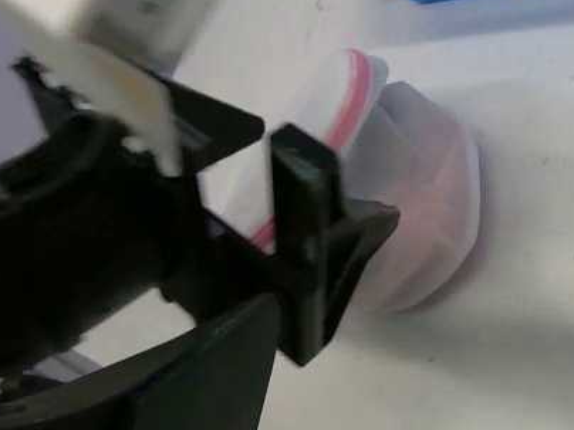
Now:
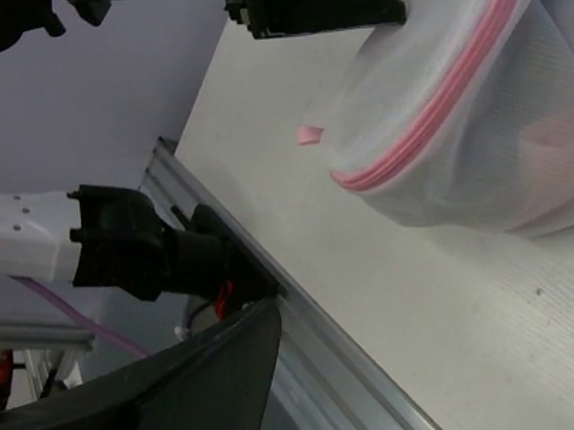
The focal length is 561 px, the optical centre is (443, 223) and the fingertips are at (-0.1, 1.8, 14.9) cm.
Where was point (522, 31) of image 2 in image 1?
[369, 133]
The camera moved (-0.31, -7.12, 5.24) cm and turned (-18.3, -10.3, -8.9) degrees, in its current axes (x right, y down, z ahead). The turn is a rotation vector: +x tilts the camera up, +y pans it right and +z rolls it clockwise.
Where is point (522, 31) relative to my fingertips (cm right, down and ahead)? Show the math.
Same point in image 1: (369, 133)
Lens distortion: small
With the camera's turn undone = (369, 133) rotated by (18.3, 10.3, 8.9) degrees = (500, -70)
Disparity in y = -70 - 31 = -101 px
Pixels from centre = -70 - 223 = -293 px
Depth = (focal length * move down - pixels from centre * move ahead) / disparity = (561 * (-7.12) - (-293) * 5.24) / (-101) = (-3994.32 - (-1535.32)) / (-101) = -2459 / (-101) = 24.3 cm
Right of the camera = (x - centre x) * depth / focal length = (522 - 443) * 24.3 / 561 = 3.4 cm
Down from the camera = (y - centre y) * depth / focal length = (31 - 223) * 24.3 / 561 = -8.3 cm
Offset = (right, down, depth) - fingertips = (3.4, -8.3, 24.3) - (-0.1, 1.8, 14.9) = (3.5, -10.1, 9.4) cm
Between the fingers? no
